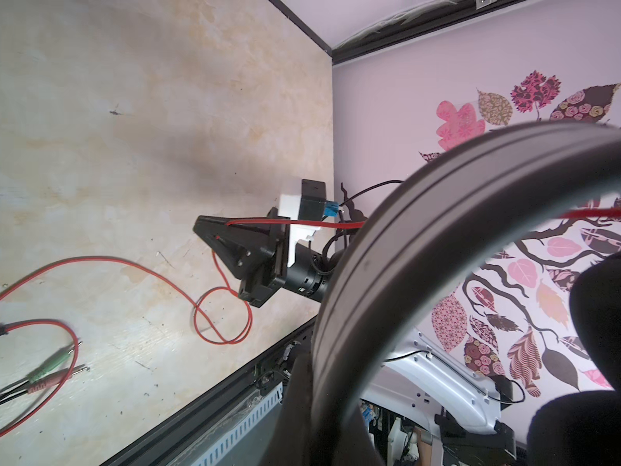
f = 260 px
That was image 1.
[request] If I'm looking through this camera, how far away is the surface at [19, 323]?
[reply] 27.5 centimeters
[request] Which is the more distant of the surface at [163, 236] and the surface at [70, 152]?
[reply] the surface at [163, 236]
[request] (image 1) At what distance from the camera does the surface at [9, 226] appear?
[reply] 26.4 centimeters
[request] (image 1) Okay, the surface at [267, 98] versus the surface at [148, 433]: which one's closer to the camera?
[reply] the surface at [148, 433]
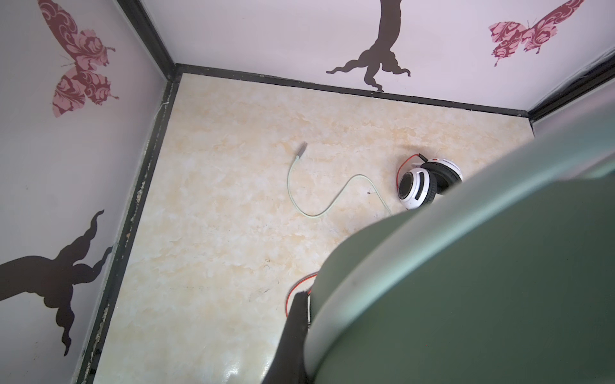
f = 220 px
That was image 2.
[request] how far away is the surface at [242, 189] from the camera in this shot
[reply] 52.6 centimeters
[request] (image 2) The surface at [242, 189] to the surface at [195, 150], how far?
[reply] 15.3 centimeters
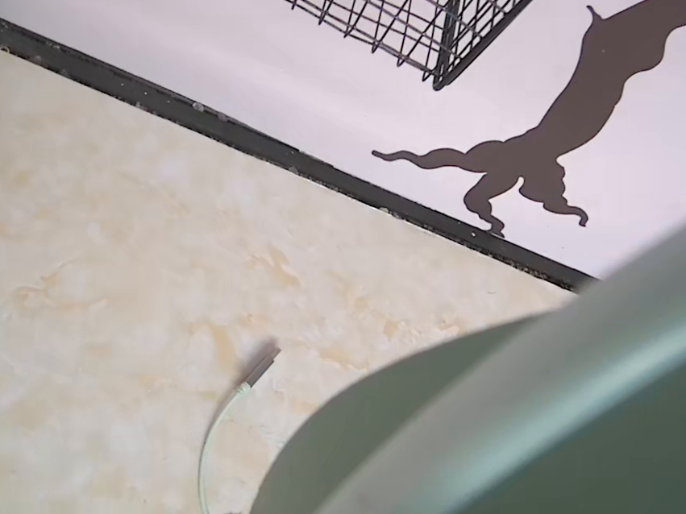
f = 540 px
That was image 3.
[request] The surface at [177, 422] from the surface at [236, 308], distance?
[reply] 11.1 centimeters
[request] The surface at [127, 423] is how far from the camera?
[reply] 43.7 centimeters
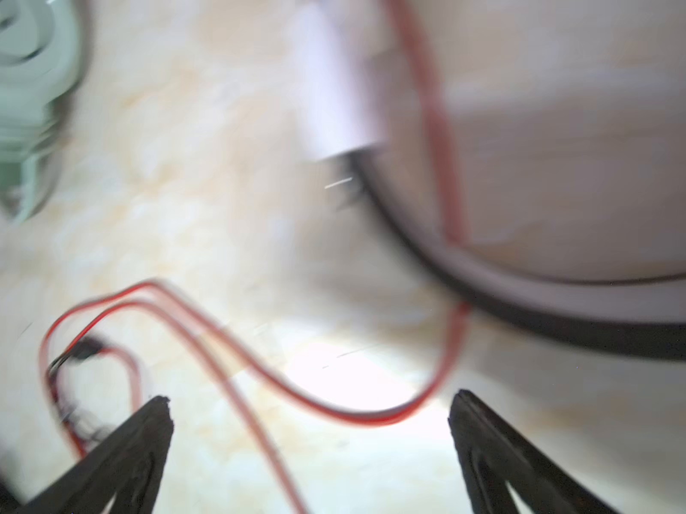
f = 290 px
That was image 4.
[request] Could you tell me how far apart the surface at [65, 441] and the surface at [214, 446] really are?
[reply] 19.1 centimeters
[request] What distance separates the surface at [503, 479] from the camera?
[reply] 8.6 centimeters
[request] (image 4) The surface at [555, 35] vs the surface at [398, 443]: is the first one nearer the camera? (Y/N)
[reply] Y
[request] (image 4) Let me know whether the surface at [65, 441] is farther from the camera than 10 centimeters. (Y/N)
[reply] Y
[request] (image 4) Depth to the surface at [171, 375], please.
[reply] 18.3 centimeters
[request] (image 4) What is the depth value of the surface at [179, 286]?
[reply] 17.4 centimeters
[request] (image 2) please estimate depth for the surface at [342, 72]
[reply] 64.5 centimeters
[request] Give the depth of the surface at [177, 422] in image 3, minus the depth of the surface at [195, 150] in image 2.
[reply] -8.5 centimeters
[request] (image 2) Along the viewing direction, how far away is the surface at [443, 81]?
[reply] 66.6 centimeters
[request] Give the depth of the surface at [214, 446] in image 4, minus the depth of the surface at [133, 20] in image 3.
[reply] -30.9 centimeters
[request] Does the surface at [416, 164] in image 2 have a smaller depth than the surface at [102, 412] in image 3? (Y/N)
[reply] N
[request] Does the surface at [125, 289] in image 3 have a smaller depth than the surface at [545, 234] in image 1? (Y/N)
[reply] Y
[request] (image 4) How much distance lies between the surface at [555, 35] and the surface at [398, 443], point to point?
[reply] 15.5 centimeters
